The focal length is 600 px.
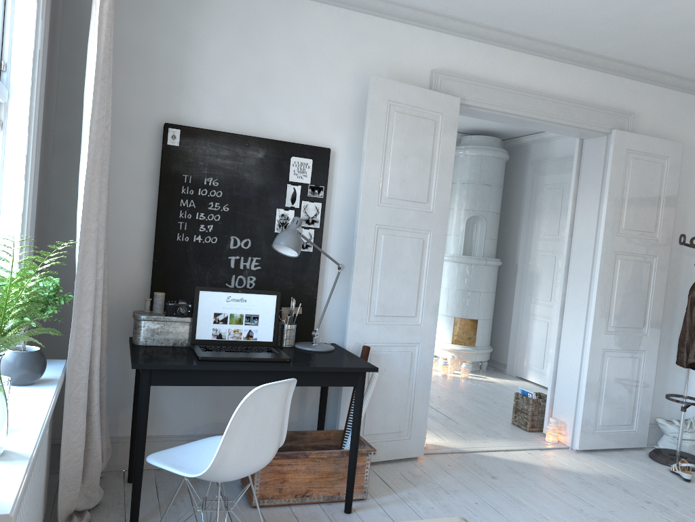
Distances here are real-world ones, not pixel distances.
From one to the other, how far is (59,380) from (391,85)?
2412mm

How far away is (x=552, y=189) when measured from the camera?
6.63 m

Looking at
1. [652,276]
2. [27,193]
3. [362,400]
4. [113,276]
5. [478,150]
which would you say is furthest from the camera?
[478,150]

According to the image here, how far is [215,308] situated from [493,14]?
7.89 ft

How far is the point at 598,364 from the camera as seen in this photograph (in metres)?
4.40

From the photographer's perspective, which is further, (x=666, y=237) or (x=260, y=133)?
(x=666, y=237)

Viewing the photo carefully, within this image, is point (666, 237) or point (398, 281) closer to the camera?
point (398, 281)

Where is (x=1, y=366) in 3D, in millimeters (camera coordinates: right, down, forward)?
(-1197, 327, 2083)

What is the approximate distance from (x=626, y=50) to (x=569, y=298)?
5.87 ft

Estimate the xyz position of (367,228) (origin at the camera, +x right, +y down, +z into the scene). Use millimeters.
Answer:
(119, -261, 3573)

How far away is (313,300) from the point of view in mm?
3605

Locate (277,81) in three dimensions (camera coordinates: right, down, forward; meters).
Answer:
(-0.40, -1.10, 3.48)

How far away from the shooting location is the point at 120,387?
10.9 ft

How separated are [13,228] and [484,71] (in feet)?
9.77

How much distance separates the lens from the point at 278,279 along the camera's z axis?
3.52 m

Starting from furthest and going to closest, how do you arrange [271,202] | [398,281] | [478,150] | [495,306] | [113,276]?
1. [495,306]
2. [478,150]
3. [398,281]
4. [271,202]
5. [113,276]

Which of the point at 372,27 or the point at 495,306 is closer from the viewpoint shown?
the point at 372,27

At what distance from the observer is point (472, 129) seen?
7.00 m

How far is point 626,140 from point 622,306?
3.96 feet

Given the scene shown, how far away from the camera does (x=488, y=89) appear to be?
3940 millimetres

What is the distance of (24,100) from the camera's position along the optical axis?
7.39ft

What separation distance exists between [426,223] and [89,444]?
226 centimetres

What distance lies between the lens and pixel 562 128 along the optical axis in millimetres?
4256
